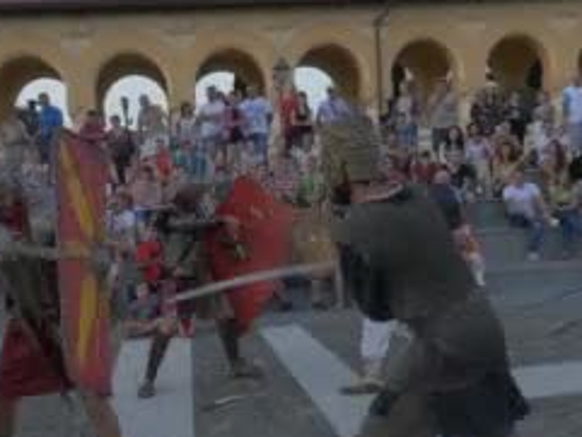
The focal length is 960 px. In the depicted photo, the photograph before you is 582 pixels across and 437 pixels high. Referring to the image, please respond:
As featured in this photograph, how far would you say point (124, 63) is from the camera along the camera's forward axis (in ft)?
104

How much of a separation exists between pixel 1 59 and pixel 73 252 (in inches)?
989

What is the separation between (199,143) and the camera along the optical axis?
18182 millimetres

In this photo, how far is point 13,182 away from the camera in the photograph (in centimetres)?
537

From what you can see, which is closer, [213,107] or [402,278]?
[402,278]

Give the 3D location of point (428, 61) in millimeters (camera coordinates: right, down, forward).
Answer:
(4648, -5316, 33343)

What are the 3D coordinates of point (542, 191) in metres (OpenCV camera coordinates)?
(4.36, -0.45, 17.09)

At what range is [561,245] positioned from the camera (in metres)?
15.8

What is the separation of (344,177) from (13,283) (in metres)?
2.32

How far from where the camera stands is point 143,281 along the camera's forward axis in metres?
12.4

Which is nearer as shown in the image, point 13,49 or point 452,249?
point 452,249

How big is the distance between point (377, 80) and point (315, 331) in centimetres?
1973

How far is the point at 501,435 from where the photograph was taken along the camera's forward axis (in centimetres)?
383

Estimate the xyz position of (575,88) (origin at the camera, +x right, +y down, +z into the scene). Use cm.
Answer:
(524, -239, 1824)

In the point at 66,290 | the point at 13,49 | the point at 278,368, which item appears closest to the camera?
the point at 66,290

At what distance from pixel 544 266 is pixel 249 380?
23.9 feet

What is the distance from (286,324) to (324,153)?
8.00m

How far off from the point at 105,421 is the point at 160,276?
4945 mm

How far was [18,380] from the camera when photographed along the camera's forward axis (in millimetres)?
5326

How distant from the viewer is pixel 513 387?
12.7 ft

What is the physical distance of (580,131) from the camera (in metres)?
17.9

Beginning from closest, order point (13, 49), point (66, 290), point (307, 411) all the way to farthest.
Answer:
point (66, 290) → point (307, 411) → point (13, 49)
